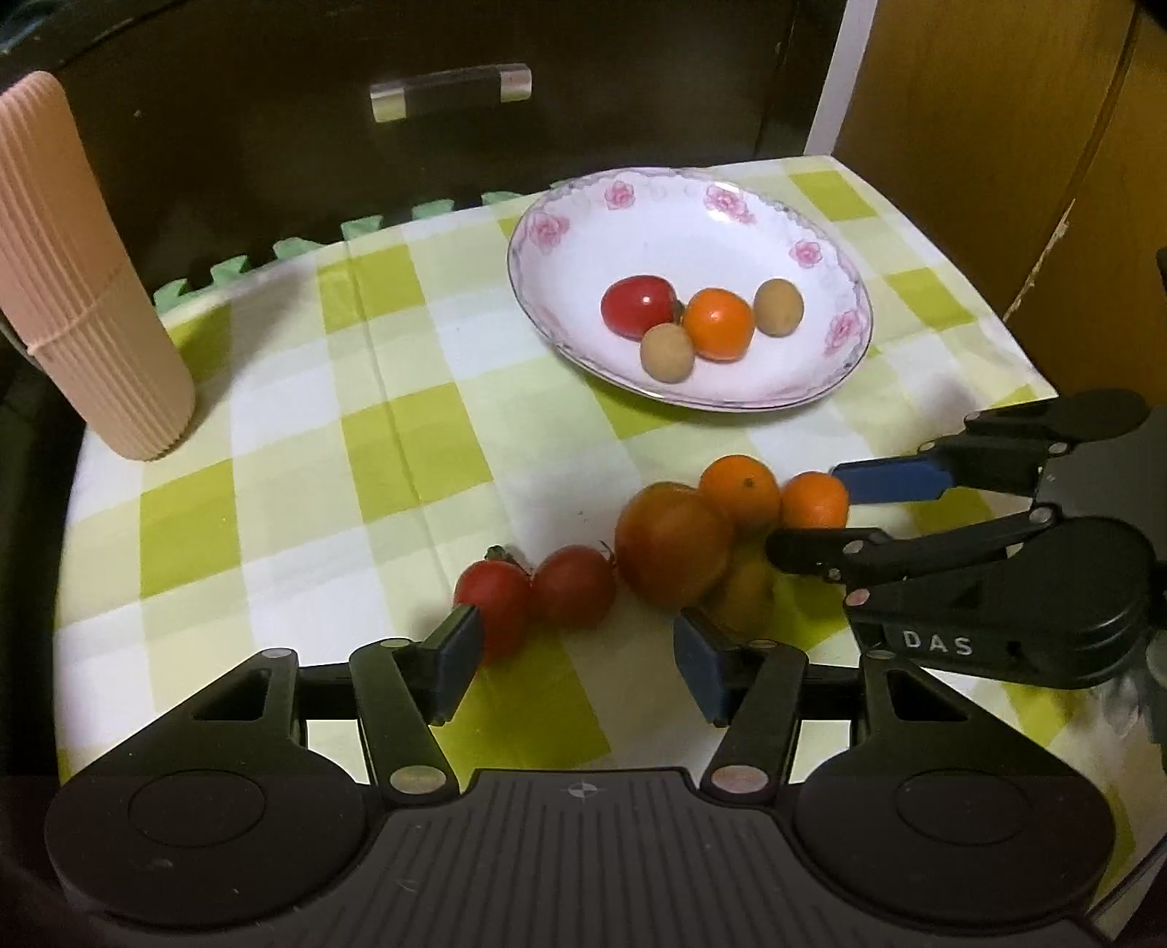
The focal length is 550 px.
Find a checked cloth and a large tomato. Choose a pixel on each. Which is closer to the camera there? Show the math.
Checked cloth: at (365, 437), depth ≈ 22.3 cm
Large tomato: at (672, 544), depth ≈ 17.4 cm
Depths: 17.4 < 22.3
Closer to the camera: large tomato
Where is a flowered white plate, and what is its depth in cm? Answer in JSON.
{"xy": [554, 211], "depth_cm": 26.5}
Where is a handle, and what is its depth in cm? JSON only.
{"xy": [449, 91], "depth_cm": 23.2}
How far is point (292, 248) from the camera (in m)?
0.280
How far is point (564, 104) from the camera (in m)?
0.276
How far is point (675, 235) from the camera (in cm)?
29.1
